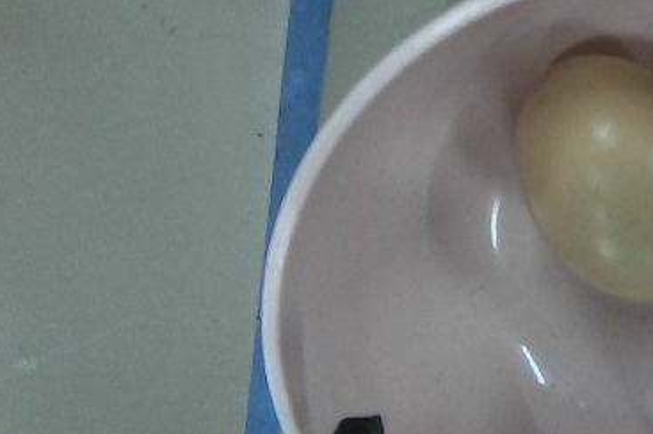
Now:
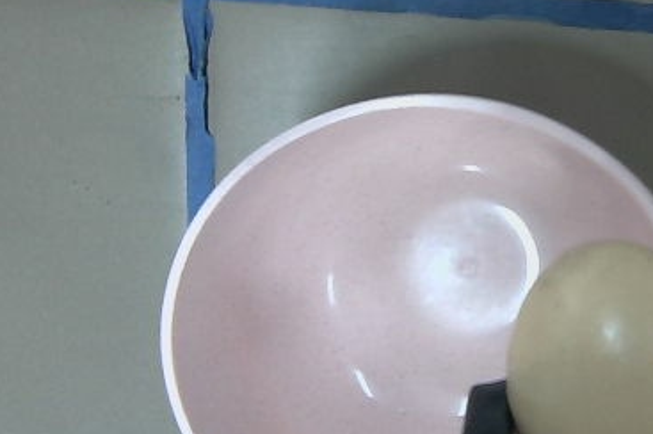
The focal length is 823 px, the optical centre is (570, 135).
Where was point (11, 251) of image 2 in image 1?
[27, 79]
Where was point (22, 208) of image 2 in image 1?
[47, 21]
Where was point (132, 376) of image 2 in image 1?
[179, 269]
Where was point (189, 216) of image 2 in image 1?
[286, 68]
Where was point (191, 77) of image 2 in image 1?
out of view
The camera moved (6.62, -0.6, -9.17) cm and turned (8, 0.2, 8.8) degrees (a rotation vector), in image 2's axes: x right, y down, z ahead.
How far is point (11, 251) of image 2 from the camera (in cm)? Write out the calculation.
Match in image 1: (27, 79)
Lens distortion: small
Without the rotation = (27, 79) rotated by (-8, -0.2, -8.8) degrees = (26, 279)
Disparity in y = 279 - 251 = 28 px
Pixels from centre = 279 - 135 = 144 px
Depth = (focal length * move down - pixels from centre * move ahead) / disparity = (823 * (-0.6) - 144 * (-9.17)) / 28 = (-493.8 - (-1320.48)) / 28 = 826.68 / 28 = 29.5 cm
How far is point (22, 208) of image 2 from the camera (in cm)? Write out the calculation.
Match in image 1: (47, 21)
Lens distortion: small
Without the rotation = (47, 21) rotated by (-8, -0.2, -8.8) degrees = (42, 217)
Disparity in x = 42 - 22 = 20 px
Pixels from centre = 42 - 570 = -528 px
Depth = (focal length * move right - pixels from centre * move ahead) / disparity = (823 * 6.62 - (-528) * (-9.17)) / 20 = (5448.26 - 4841.76) / 20 = 606.5 / 20 = 30.3 cm
